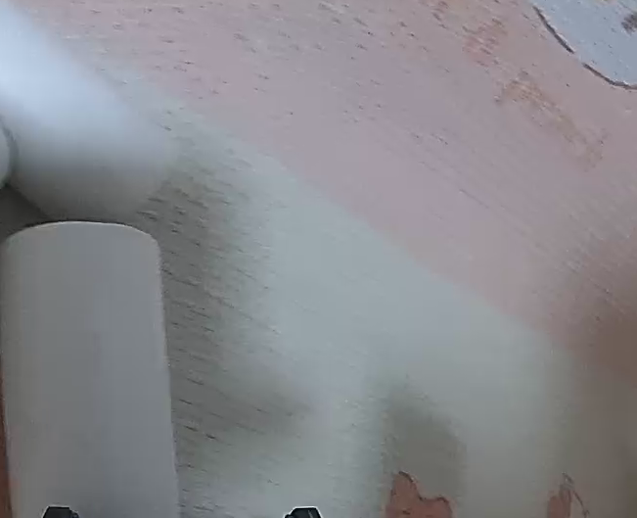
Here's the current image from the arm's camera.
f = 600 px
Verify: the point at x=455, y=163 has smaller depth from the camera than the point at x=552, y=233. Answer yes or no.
Yes.
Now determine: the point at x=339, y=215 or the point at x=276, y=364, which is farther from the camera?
The more distant is the point at x=339, y=215.
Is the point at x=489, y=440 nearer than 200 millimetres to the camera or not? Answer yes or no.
No.
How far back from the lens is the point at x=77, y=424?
The point at x=77, y=424 sits about 121 millimetres away.
